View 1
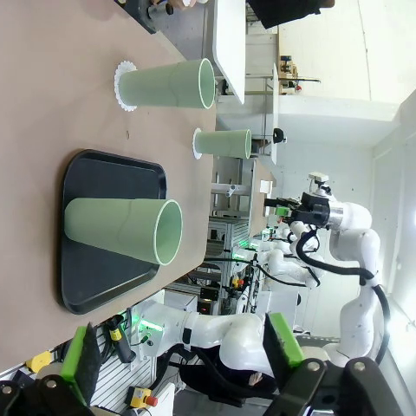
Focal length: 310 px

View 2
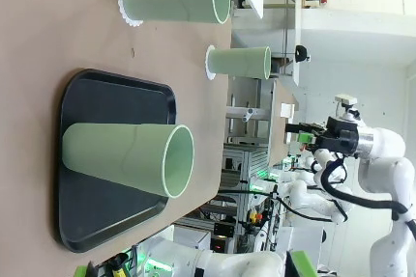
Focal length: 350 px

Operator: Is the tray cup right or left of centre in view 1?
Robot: Left
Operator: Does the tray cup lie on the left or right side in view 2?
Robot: Left
